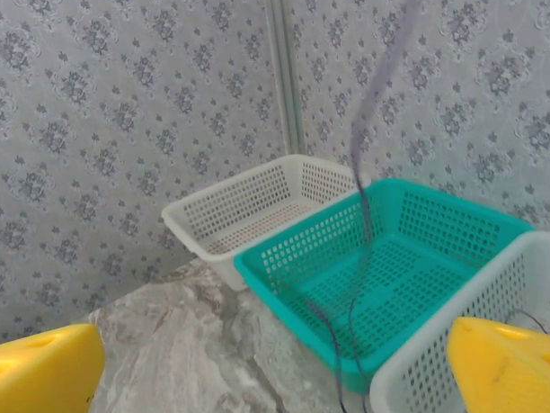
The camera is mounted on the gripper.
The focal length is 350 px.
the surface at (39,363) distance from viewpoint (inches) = 3
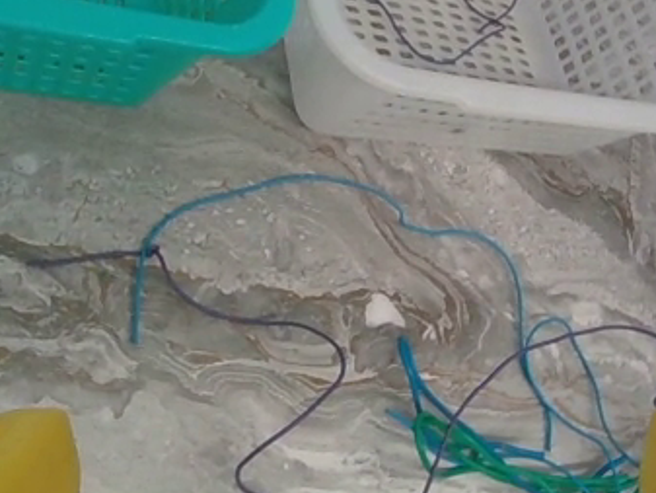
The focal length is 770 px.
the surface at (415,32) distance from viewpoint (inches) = 18
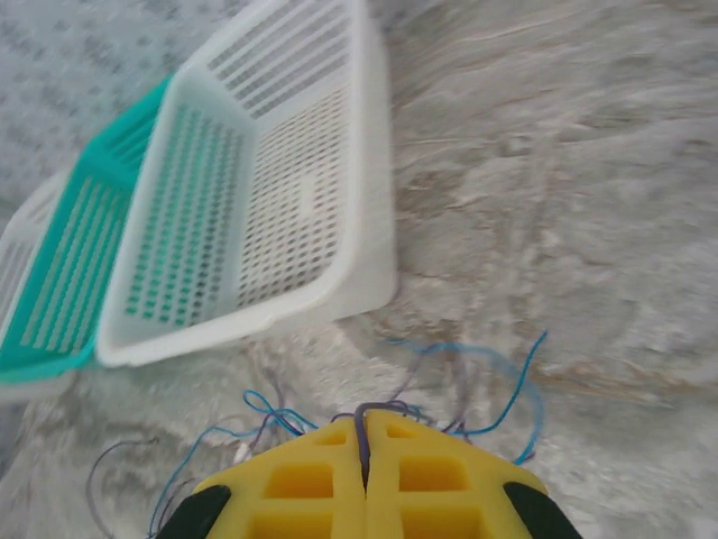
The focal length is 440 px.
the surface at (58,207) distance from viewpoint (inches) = 23
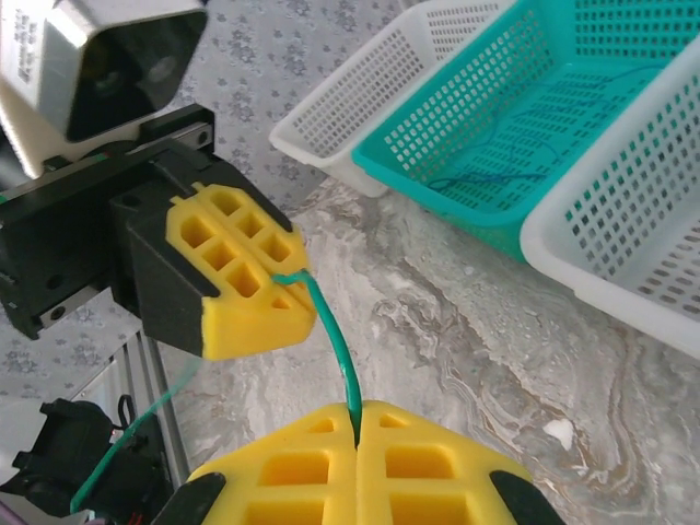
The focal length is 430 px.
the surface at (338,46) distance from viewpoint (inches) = 28
